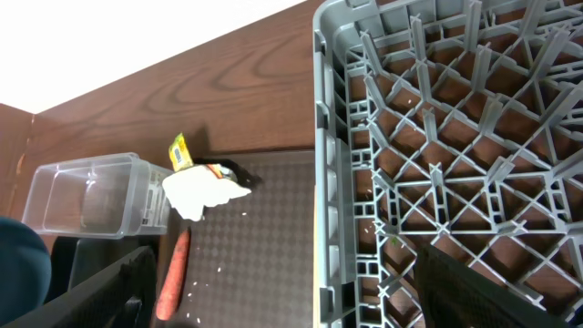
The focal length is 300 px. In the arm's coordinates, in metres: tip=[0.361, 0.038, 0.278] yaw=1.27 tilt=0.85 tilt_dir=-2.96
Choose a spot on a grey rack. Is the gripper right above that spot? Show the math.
Grey rack: pixel (454, 72)
Where the gripper would land: (404, 258)
Error right in the image ~ 0.079 m
Error up in the image ~ 0.207 m
Image right, in the arm's axes = (cos(yaw), sin(yaw)) = (cos(1.27), sin(1.27)) = (0.296, 0.955)
Image up, in the arm's axes = (-sin(yaw), cos(yaw)) = (-0.955, 0.296)
Move = error right * image right + error up * image up = 0.079 * (0.296, 0.955) + 0.207 * (-0.955, 0.296) = (-0.174, 0.137) m
New position = tip + move = (0.361, 0.038) + (-0.174, 0.137) = (0.187, 0.175) m
Distance to move = sqrt((-0.174)**2 + 0.137**2) = 0.221 m
Lined up (within 0.02 m)? 0.221 >= 0.02, so no
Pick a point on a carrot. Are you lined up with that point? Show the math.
Carrot: pixel (178, 264)
Where the gripper would land: (404, 258)
Error right in the image ~ -0.334 m
Error up in the image ~ -0.011 m
Image right, in the arm's axes = (cos(yaw), sin(yaw)) = (cos(1.27), sin(1.27)) = (0.296, 0.955)
Image up, in the arm's axes = (-sin(yaw), cos(yaw)) = (-0.955, 0.296)
Move = error right * image right + error up * image up = -0.334 * (0.296, 0.955) + (-0.011) * (-0.955, 0.296) = (-0.088, -0.322) m
New position = tip + move = (0.361, 0.038) + (-0.088, -0.322) = (0.273, -0.284) m
Distance to move = sqrt((-0.088)**2 + (-0.322)**2) = 0.334 m
Lined up (within 0.02 m)? 0.334 >= 0.02, so no
